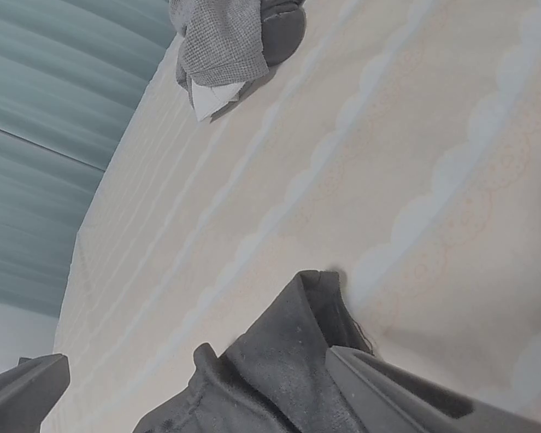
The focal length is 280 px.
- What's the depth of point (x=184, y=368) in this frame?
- 8.2 in
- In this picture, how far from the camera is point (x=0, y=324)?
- 56.7 in
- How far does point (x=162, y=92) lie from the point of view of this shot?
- 27.6 in
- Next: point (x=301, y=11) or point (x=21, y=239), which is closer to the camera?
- Point (x=301, y=11)
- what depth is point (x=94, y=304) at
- 19.2 in
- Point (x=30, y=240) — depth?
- 58.2 in
